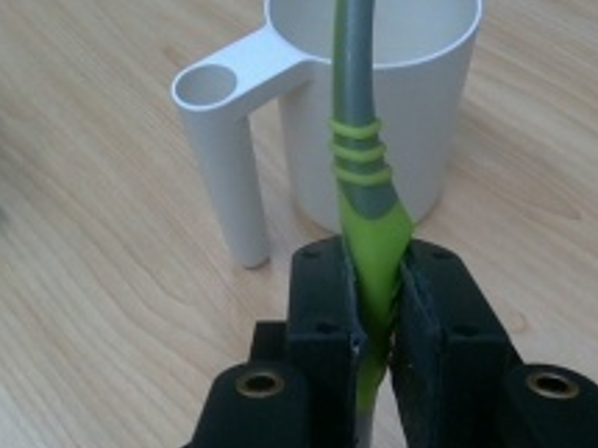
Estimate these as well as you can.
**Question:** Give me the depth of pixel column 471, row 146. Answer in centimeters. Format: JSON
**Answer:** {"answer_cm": 30.6}

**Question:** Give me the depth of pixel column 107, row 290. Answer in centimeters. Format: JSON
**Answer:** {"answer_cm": 27.1}

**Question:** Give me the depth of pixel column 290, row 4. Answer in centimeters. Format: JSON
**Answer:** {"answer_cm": 23.7}

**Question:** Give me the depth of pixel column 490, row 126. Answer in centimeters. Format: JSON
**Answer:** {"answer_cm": 31.3}

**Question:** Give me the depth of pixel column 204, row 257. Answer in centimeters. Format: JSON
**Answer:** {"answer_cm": 27.7}

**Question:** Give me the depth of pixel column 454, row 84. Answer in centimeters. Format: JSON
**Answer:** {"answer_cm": 21.6}

